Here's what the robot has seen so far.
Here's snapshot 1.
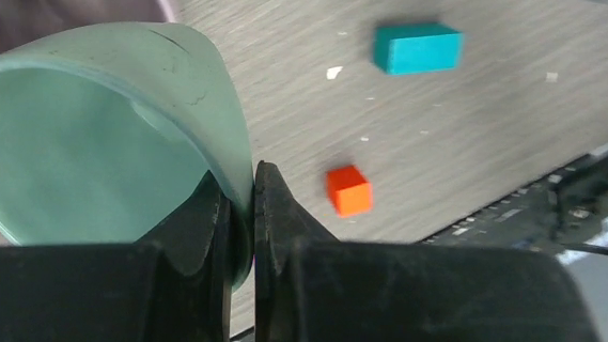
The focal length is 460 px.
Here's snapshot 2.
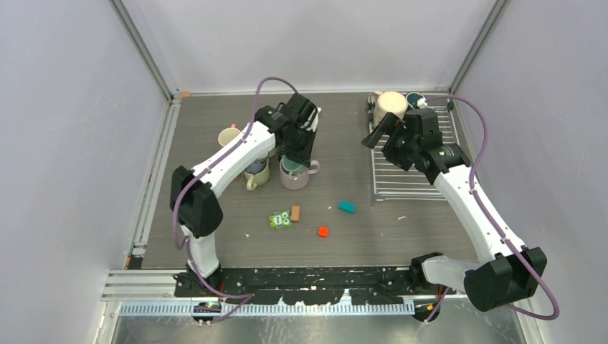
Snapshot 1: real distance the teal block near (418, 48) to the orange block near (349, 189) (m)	0.11
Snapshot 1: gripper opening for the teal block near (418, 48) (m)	0.03
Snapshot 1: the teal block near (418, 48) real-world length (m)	0.06
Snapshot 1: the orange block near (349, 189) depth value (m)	0.33
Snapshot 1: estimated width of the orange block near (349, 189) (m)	0.03
